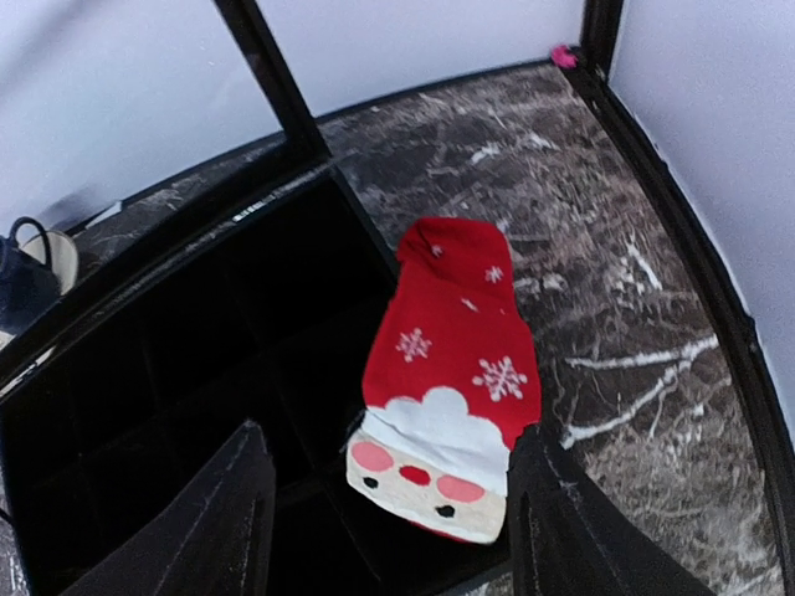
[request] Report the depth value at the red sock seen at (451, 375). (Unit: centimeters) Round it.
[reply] 18 centimeters
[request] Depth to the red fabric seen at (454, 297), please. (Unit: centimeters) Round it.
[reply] 21 centimeters
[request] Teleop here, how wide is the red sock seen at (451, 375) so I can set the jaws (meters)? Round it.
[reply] 0.08 meters
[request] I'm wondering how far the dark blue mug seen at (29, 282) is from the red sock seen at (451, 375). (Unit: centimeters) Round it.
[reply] 41 centimeters
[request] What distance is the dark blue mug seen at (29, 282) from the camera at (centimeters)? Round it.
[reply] 32 centimeters
